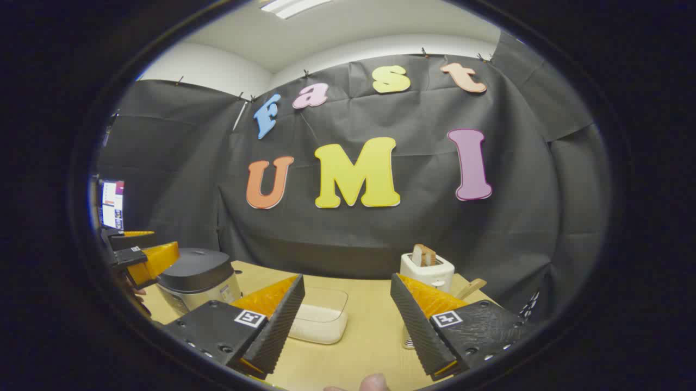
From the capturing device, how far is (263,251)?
89.6 cm

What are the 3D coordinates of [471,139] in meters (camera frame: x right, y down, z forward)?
(0.479, -0.308, 0.499)

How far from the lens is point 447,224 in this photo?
0.58 metres

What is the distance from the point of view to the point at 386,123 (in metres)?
0.68

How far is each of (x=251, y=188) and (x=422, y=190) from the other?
2.862 ft

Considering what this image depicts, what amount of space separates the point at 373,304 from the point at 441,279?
0.24m

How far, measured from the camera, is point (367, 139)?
2.276 feet

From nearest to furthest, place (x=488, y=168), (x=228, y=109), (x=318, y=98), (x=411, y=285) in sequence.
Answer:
1. (x=411, y=285)
2. (x=488, y=168)
3. (x=318, y=98)
4. (x=228, y=109)

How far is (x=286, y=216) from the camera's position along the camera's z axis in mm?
824

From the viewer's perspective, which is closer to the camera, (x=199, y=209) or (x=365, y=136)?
(x=365, y=136)

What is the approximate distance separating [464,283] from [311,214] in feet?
2.40

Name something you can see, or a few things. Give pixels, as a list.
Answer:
- wooden spoon [471, 288]

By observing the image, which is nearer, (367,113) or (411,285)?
(411,285)

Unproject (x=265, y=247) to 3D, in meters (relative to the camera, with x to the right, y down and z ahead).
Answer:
(-0.428, 0.217, 0.883)

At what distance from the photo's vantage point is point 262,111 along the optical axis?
95.9cm

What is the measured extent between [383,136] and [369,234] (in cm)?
46.2

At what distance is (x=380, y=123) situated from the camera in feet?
2.25

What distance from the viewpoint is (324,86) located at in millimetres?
809
